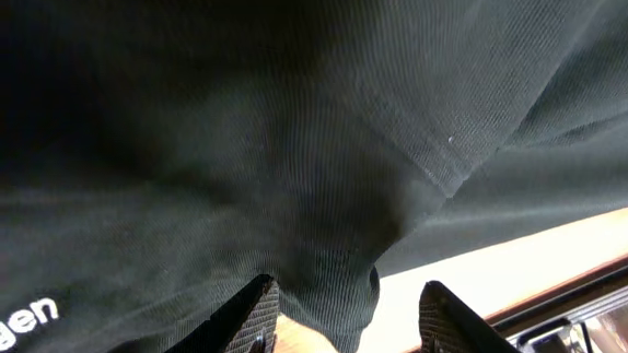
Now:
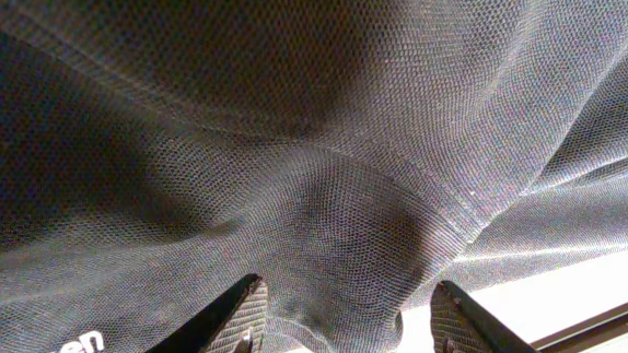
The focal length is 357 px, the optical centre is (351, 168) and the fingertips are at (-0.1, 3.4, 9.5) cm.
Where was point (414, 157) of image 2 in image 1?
[385, 93]
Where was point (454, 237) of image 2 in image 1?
[432, 190]
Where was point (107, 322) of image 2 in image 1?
[60, 289]
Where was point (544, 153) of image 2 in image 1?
[527, 98]
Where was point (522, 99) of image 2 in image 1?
[508, 33]
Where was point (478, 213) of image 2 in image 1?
[457, 163]
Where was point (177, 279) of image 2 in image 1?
[136, 240]
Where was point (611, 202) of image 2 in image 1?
[592, 162]
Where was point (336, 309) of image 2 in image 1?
[306, 268]
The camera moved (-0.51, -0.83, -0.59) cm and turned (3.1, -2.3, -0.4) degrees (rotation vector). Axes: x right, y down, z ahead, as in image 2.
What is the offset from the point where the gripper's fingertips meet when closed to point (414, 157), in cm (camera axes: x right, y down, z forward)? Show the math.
Match in image 1: (385, 93)
Lens distortion: small
Corrected for the turn = (385, 93) rotated by (-3.1, 2.3, 0.4) degrees = (400, 113)
Disparity in y = 113 - 157 = -44 px
Pixels from centre = 113 - 168 = -55 px
Depth = (focal length * move down - pixels from centre * move ahead) / disparity = (357 * (-0.83) - (-55) * (-0.59)) / (-44) = (-296.31 - 32.45) / (-44) = -328.76 / (-44) = 7.5 cm
Right of the camera = (x - centre x) * depth / focal length = (414 - 351) * 7.5 / 357 = 1.3 cm
Down from the camera = (y - centre y) * depth / focal length = (157 - 168) * 7.5 / 357 = -0.2 cm
Offset = (right, down, depth) - fingertips = (1.3, -0.2, 7.5) - (-0.1, 3.4, 9.5) = (1.4, -3.6, -2.0) cm
Between the fingers? no
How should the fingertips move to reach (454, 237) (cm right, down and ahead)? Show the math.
Match in image 1: (432, 190)
Lens distortion: small
Corrected for the turn = (432, 190) rotated by (-3.1, 2.3, 0.4) degrees = (447, 210)
Disparity in y = 210 - 237 = -27 px
Pixels from centre = 210 - 168 = 42 px
Depth = (focal length * move down - pixels from centre * move ahead) / disparity = (357 * (-0.83) - 42 * (-0.59)) / (-27) = (-296.31 - (-24.78)) / (-27) = -271.53 / (-27) = 10.1 cm
Right of the camera = (x - centre x) * depth / focal length = (454 - 351) * 10.1 / 357 = 2.9 cm
Down from the camera = (y - centre y) * depth / focal length = (237 - 168) * 10.1 / 357 = 2.0 cm
Offset = (right, down, depth) - fingertips = (2.9, 2.0, 10.1) - (-0.1, 3.4, 9.5) = (3.0, -1.4, 0.6) cm
Between the fingers? maybe
